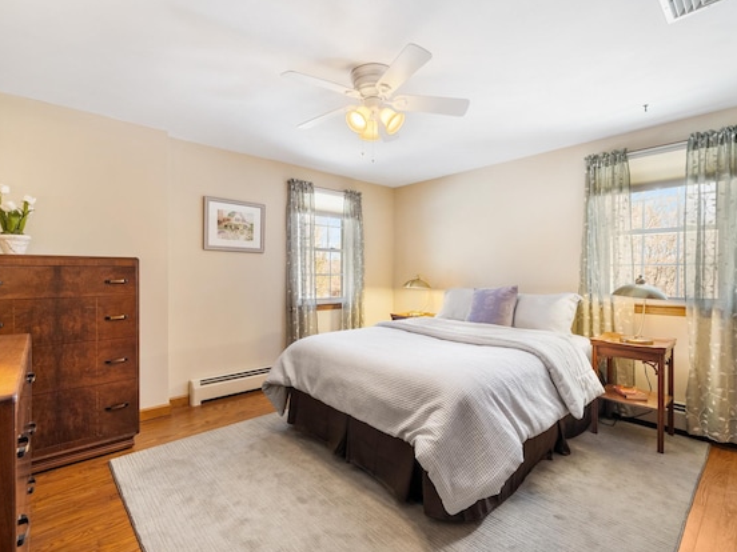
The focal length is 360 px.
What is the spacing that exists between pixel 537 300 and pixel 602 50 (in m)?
1.93

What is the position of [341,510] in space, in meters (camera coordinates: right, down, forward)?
(-0.14, 1.22, 1.89)

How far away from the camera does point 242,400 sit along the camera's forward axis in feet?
11.7

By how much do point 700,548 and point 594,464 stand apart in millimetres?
717

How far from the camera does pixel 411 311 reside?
4.88 m

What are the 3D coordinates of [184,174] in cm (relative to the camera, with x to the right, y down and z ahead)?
(-171, -95, 339)

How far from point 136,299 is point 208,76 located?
158 centimetres

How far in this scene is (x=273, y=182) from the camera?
13.0 ft

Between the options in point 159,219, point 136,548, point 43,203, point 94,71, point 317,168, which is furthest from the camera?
point 317,168

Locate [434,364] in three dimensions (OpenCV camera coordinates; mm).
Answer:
(369, 498, 2033)

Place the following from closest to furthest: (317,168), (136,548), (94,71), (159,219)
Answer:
(136,548) < (94,71) < (159,219) < (317,168)

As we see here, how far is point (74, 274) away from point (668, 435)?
4.40 metres

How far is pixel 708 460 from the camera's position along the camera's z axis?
242 cm

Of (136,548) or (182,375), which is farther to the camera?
(182,375)

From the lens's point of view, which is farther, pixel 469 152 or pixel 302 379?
pixel 469 152

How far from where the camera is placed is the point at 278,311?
404cm

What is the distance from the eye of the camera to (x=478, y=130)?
310 centimetres

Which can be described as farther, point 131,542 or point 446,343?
point 446,343

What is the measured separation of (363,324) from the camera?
4.78m

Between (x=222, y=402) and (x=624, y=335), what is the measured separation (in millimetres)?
3640

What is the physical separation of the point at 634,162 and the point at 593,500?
106 inches

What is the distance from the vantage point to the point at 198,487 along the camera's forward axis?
2082 mm

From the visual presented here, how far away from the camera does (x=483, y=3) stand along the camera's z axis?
5.37 feet
